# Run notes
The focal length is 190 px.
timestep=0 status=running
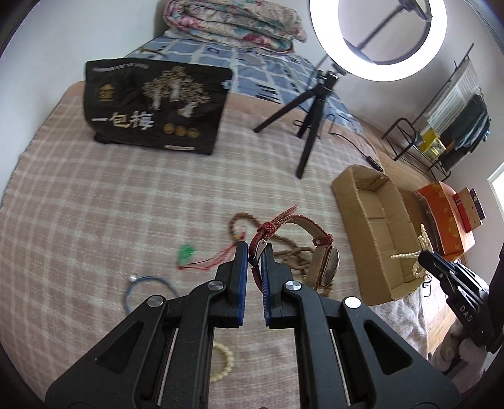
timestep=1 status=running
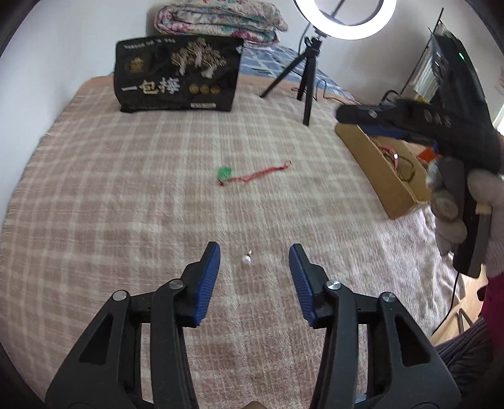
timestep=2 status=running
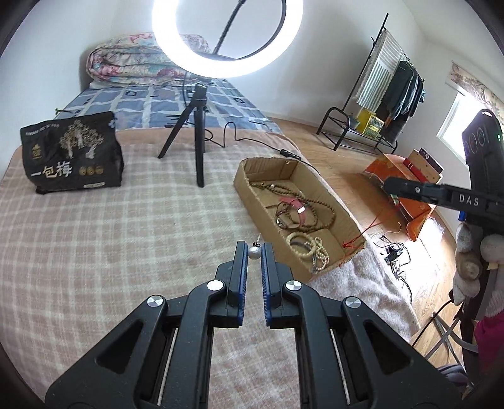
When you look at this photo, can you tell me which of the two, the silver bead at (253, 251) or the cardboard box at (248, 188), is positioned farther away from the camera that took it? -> Farther: the cardboard box
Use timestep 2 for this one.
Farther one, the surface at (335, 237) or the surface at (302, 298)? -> It would be the surface at (335, 237).
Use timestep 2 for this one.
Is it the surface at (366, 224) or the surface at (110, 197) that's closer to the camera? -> Should be the surface at (110, 197).
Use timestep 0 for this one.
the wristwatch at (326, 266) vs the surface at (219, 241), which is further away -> The surface at (219, 241), I'd say.
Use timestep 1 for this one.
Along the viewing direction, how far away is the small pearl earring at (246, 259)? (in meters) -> About 0.196 meters.
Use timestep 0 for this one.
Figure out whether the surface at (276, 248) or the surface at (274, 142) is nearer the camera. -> That's the surface at (276, 248).
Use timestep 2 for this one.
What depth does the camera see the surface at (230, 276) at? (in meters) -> Maybe 0.087 meters.
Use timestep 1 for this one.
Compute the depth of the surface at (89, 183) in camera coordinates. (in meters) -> 0.193 meters, roughly.
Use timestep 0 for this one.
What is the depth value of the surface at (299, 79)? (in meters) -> That's 0.757 meters.
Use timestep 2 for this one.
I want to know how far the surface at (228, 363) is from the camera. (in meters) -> Looks like 0.175 meters.
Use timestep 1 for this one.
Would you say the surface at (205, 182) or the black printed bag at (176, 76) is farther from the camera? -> The black printed bag at (176, 76), it's more distant.
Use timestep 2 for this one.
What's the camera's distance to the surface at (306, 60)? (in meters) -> About 1.484 meters from the camera.
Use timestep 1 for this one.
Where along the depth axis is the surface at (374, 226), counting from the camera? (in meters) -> Somewhere near 0.264 meters.
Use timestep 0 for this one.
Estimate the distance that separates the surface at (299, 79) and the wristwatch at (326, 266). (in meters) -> Around 0.889 meters.
